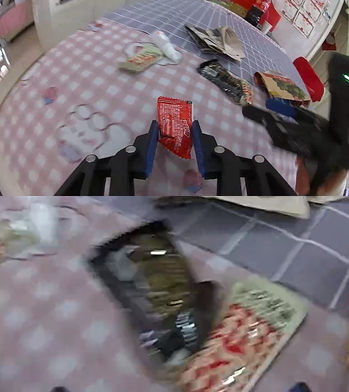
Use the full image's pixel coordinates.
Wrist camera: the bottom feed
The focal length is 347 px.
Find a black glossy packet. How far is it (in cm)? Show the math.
Position in the image: (158, 285)
Endpoints: (127, 319), (191, 268)
Span in pixels = √((191 - 127)² + (319 - 268)²) = 82 px
Real span ≈ 4.1 cm
Depth = focal length × real span / span in pixels = 347 × 4.1 / 82 = 17.3 cm
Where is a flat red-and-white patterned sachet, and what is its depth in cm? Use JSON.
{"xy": [242, 347], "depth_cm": 14.7}
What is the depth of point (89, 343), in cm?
16.9
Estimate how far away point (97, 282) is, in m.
0.193
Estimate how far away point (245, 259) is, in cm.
19.0
